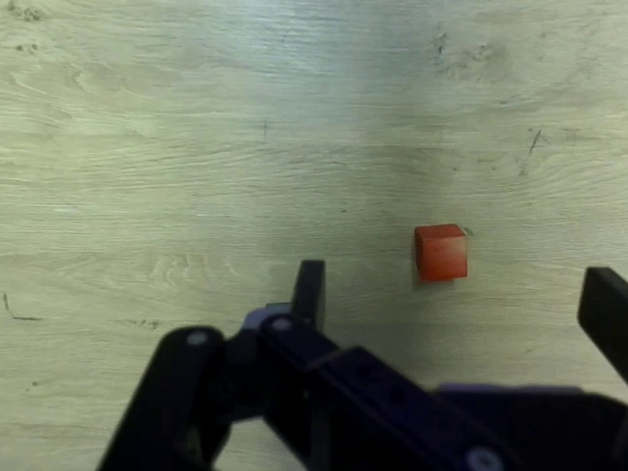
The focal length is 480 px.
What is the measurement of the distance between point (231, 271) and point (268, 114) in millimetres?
150

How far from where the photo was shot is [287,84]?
0.413 m

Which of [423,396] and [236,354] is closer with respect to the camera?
[423,396]

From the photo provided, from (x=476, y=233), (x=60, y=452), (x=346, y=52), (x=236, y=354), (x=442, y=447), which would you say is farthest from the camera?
(x=60, y=452)

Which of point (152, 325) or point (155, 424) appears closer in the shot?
point (155, 424)

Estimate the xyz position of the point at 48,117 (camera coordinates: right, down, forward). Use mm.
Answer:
(-222, -99, 424)

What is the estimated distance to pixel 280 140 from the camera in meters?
0.426

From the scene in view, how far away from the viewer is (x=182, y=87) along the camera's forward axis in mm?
415

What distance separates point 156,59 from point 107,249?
0.576 ft

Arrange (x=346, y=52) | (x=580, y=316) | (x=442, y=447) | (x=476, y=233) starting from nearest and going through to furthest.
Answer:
(x=442, y=447)
(x=580, y=316)
(x=346, y=52)
(x=476, y=233)

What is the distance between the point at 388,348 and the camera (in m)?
0.486

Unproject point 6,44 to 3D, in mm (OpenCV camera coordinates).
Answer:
(-246, -154, 409)

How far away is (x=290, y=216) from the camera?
44.6 cm

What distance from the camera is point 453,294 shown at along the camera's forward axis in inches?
18.39

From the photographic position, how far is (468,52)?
40.2cm

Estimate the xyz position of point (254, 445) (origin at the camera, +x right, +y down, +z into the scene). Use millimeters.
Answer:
(-63, 224, 519)

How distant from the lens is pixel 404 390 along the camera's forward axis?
88 millimetres

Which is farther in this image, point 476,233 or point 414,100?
point 476,233

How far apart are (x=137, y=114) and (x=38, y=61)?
84 millimetres

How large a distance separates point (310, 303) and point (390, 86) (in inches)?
12.67

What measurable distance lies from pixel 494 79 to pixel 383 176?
127 mm

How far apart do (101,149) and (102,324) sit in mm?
168

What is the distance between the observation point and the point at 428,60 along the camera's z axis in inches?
15.93
